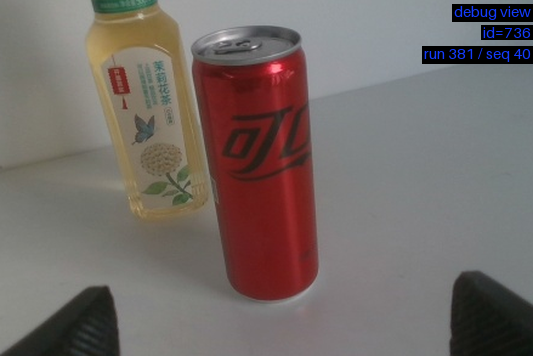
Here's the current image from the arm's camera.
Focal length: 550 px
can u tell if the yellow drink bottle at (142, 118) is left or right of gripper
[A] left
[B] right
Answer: A
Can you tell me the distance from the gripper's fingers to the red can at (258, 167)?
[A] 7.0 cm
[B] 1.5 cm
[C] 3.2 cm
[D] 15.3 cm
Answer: D
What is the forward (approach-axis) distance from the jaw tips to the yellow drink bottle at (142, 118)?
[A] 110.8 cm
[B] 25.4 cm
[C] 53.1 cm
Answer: B
